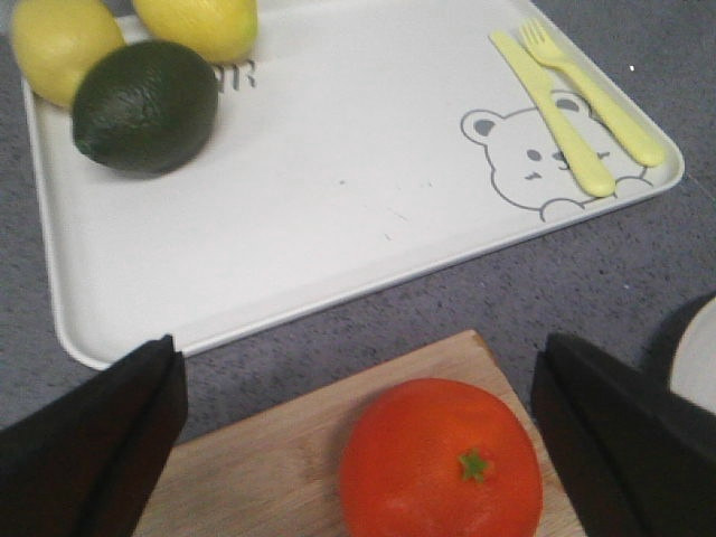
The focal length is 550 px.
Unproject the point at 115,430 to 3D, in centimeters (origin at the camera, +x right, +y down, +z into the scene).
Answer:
(-3.6, 2.7, 8.1)

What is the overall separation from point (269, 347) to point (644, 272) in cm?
22.0

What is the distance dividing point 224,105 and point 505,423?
268 mm

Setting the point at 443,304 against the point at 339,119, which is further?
the point at 339,119

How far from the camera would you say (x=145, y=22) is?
13.93 inches

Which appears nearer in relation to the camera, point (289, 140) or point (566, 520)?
point (566, 520)

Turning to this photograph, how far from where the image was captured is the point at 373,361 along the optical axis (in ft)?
0.90

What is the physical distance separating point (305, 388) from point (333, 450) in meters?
0.04

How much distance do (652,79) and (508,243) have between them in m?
0.23

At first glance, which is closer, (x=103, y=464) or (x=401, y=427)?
(x=103, y=464)

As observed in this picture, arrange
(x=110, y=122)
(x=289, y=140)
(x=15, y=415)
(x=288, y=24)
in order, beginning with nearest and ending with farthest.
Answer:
(x=15, y=415) < (x=110, y=122) < (x=289, y=140) < (x=288, y=24)

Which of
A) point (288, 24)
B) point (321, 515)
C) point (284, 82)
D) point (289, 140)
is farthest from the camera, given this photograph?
point (288, 24)

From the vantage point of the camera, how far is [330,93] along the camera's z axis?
380mm

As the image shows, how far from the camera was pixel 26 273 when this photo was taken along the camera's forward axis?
0.28 meters

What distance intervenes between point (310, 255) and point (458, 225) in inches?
3.54

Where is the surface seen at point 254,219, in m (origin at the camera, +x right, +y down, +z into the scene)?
(-0.059, -0.014, 0.311)

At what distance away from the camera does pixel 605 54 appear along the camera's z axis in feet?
1.46

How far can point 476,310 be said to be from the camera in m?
0.30

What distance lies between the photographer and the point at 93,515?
0.07m

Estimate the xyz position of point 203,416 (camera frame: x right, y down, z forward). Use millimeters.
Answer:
(-71, 78, 250)

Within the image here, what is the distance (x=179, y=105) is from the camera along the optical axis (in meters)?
0.29

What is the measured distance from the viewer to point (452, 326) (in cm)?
29.0

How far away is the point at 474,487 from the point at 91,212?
0.24 m
